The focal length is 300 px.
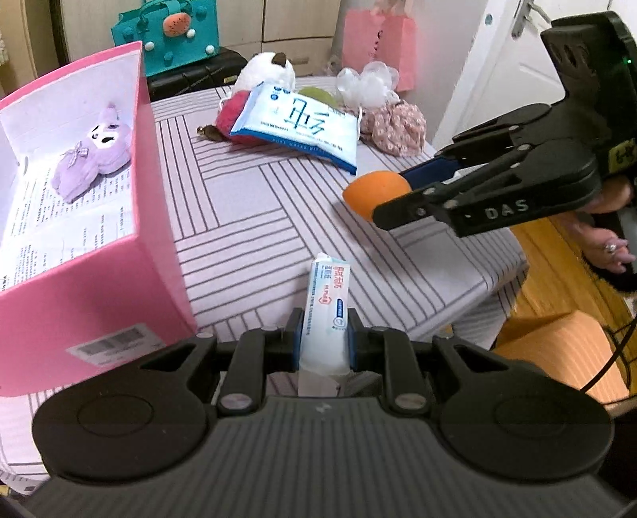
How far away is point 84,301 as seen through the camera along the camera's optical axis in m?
0.085

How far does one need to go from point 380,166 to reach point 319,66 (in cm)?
114.6

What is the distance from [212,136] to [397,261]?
22.4 centimetres

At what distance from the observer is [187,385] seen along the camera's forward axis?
62mm

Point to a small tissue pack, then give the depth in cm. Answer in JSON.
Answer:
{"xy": [327, 311], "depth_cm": 13.8}

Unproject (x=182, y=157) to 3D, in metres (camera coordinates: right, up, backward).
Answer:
(-0.141, 0.090, -0.270)

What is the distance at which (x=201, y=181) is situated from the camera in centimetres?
25.4

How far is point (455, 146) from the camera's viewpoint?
0.646ft

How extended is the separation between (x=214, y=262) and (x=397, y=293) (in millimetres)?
136

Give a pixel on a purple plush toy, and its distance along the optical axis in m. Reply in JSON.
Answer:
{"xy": [93, 153], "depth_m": 0.209}

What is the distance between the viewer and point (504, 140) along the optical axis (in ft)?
0.545

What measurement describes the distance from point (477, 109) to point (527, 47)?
0.330 metres

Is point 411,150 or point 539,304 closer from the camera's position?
point 411,150

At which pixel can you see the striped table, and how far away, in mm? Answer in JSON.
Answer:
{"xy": [247, 207], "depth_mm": 242}

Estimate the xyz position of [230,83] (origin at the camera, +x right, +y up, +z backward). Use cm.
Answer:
(-28.0, 50.3, -79.0)

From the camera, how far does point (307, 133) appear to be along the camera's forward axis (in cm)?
26.7

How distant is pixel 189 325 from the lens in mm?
148

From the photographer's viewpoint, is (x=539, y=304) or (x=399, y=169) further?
(x=539, y=304)

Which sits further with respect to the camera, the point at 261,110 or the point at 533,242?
the point at 533,242

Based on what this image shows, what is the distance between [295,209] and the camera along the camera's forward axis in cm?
24.8
